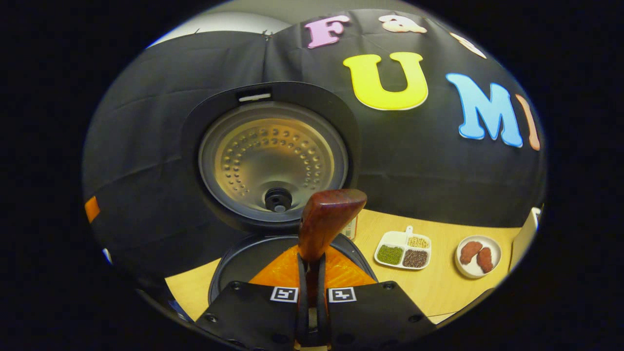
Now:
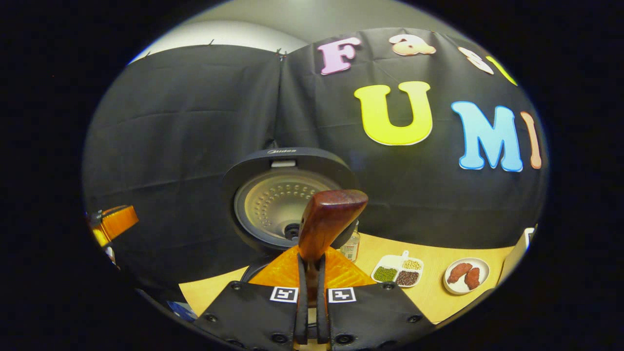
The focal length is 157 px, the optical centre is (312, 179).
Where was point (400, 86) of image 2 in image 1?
[392, 55]
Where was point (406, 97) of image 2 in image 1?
[398, 65]
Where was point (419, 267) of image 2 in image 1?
[427, 246]
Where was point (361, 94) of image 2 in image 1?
[351, 63]
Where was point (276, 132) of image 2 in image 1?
hidden
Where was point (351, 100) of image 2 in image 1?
[340, 69]
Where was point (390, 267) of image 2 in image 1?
[395, 245]
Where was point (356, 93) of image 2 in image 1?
[345, 62]
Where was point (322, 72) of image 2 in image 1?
[309, 46]
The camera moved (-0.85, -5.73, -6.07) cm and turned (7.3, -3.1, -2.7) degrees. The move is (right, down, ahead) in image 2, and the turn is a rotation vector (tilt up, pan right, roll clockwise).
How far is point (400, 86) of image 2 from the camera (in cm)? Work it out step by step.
Same point in image 1: (392, 55)
Lens distortion: too large to triangulate
Depth by eye ≈ 48.4 cm
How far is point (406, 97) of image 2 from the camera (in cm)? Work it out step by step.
Same point in image 1: (398, 65)
Lens distortion: too large to triangulate
Depth by eye ≈ 49.1 cm
